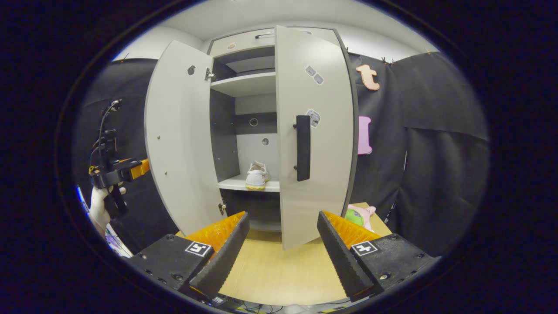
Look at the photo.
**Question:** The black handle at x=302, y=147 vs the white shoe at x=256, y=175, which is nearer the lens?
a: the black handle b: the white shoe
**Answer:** a

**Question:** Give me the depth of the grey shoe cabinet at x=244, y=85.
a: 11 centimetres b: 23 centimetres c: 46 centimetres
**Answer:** c

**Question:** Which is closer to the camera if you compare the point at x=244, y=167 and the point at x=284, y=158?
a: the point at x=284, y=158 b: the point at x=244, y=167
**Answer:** a

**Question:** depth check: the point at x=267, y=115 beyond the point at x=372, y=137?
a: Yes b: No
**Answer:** b

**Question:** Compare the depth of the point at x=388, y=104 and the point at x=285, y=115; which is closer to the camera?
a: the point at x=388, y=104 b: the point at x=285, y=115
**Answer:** b

